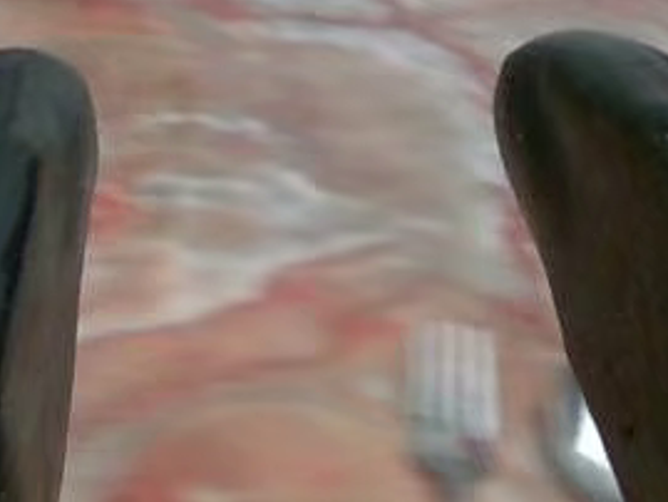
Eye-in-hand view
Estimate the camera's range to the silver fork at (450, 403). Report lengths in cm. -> Maybe 31.9 centimetres.
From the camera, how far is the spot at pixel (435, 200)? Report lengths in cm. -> The camera is 43.1 centimetres from the spot at pixel (435, 200).
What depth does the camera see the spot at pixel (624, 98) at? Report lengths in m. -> Maybe 0.086 metres.
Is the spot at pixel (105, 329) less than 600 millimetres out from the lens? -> yes
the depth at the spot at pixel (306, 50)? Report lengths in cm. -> Looks like 57.9 centimetres.
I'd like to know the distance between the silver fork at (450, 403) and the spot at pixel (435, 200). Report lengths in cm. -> It's about 13.0 centimetres.
